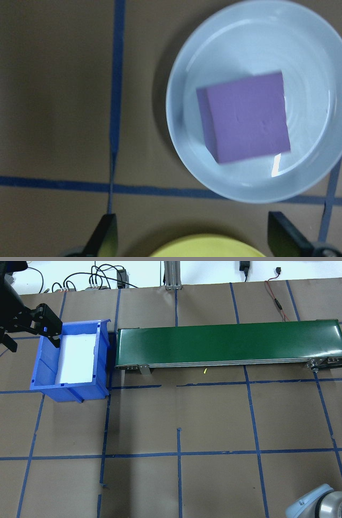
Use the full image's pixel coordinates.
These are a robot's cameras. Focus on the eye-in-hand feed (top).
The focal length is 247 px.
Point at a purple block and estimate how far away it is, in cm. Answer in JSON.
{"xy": [245, 114], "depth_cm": 20.0}
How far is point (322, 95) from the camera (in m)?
0.257
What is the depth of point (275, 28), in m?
0.246
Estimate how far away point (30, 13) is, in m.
0.231
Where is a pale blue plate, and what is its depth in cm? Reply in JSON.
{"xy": [187, 70], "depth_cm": 24.8}
